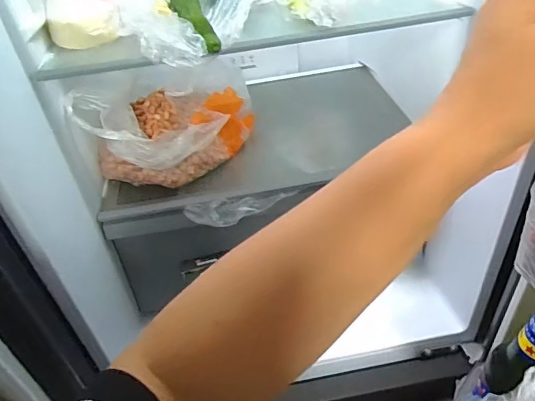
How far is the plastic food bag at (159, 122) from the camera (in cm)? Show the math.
Opposite edges: (71, 118), (241, 71)
True size ≈ 26.8 cm
Apparent size = sqrt((241 - 71)^2 + (118 - 71)^2) = 176 px
Focal length ≈ 440 px
Depth = focal length * true size / apparent size = 440 * 26.8 / 176 = 67.0 cm
